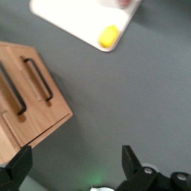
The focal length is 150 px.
[INFO] camera-nearest of the point at <54, 150> and the point at <123, 168>: point at <123, 168>
[INFO] the point at <29, 149> distance from the point at <123, 168> (cm): 8.5
[INFO] the point at <29, 149> depth value (cm): 13.5
[INFO] camera depth of the point at <51, 180> (cm): 77.4
